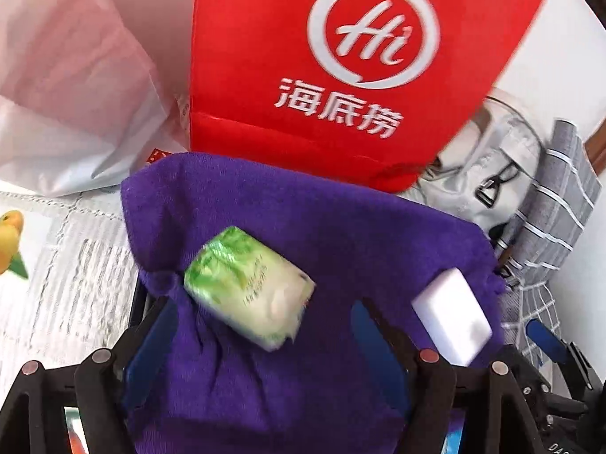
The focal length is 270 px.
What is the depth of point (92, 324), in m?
0.157
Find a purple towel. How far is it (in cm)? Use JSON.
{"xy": [228, 405], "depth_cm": 14.8}
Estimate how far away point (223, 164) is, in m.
0.201
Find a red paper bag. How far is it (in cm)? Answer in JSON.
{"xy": [347, 48], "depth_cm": 13.8}
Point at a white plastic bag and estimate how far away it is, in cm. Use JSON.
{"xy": [71, 83], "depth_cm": 11.1}
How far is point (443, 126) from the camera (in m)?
0.179
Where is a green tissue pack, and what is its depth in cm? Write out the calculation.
Position in the image: (260, 293)
Endpoints: (200, 251), (300, 323)
Span in the image = sqrt((300 - 200)^2 + (323 - 251)^2) = 123 px
Real span: about 8.0 cm
Depth = focal length * real span / span in the image = 270 * 8.0 / 123 = 17.6 cm
